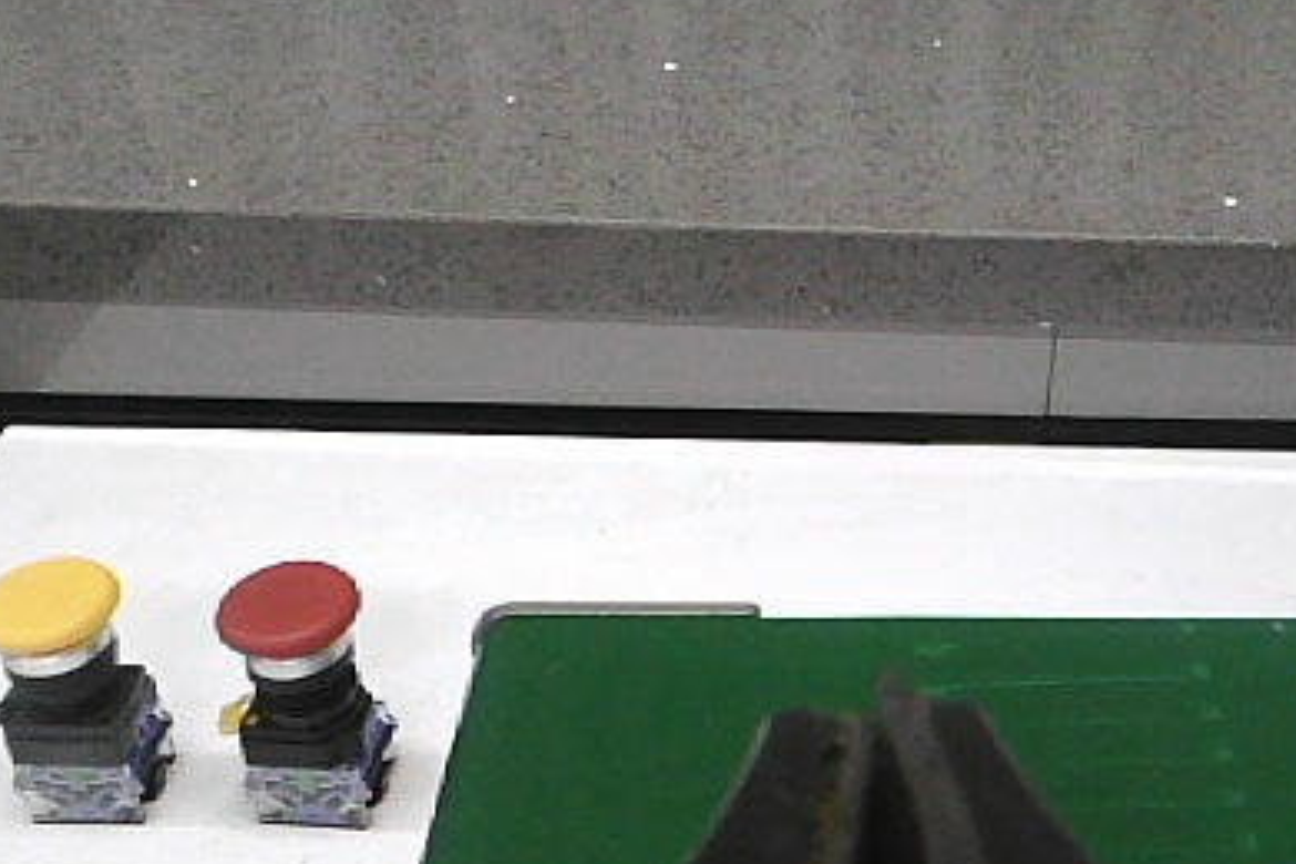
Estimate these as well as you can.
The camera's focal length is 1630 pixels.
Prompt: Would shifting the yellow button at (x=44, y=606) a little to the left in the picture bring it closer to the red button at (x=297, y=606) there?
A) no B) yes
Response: A

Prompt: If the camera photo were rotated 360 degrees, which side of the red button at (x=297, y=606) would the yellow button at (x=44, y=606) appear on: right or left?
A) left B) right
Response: A

